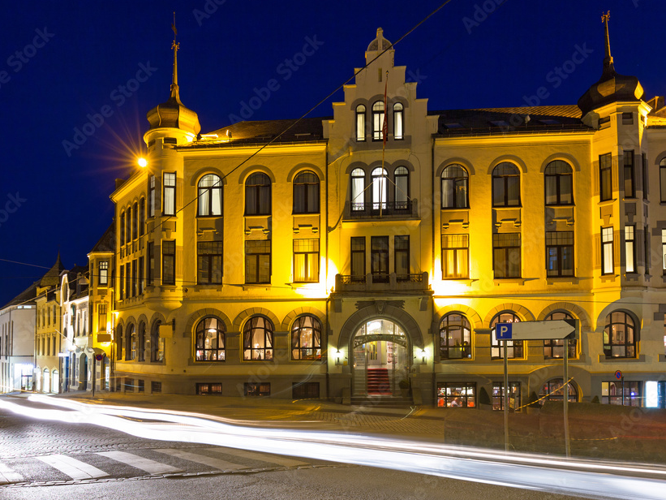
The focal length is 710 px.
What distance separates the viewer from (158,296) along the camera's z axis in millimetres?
32713

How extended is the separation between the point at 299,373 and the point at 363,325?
3626 mm

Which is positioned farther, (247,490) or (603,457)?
(603,457)

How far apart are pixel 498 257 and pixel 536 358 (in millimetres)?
4688

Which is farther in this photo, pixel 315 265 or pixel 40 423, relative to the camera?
pixel 315 265

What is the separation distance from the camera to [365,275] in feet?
103

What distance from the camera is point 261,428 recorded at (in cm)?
1974

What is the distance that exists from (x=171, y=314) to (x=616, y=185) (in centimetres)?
2068

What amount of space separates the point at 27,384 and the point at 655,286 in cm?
5929

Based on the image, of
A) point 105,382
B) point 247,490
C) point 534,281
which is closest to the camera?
point 247,490

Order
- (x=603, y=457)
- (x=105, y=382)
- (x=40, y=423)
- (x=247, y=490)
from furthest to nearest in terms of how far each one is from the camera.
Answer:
(x=105, y=382), (x=40, y=423), (x=603, y=457), (x=247, y=490)

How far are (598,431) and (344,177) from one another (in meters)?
20.4

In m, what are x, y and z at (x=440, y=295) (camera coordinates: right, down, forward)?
(4.73, 1.99, 31.26)

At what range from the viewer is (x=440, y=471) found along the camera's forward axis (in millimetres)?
12060

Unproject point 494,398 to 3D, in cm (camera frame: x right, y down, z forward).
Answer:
(713, 654, 3129)

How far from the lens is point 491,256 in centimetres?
3133

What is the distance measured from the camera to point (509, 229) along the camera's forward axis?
31486mm

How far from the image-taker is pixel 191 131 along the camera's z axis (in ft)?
112

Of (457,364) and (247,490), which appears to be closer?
(247,490)

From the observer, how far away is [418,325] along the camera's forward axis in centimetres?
3072

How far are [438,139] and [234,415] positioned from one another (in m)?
15.7

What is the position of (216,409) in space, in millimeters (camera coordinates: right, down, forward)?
(-4278, 5876, 25979)

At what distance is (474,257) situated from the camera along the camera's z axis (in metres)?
31.4
